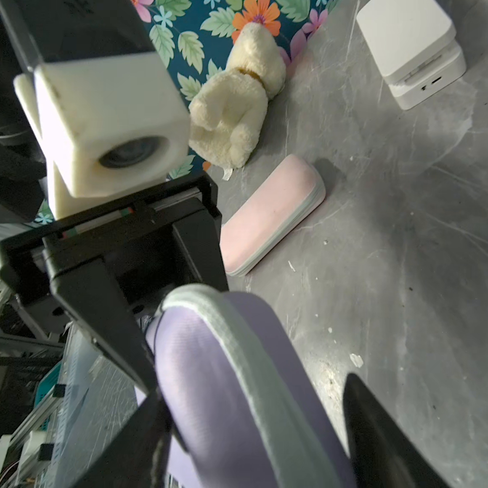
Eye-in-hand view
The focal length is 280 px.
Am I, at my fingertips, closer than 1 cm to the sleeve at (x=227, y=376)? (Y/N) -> N
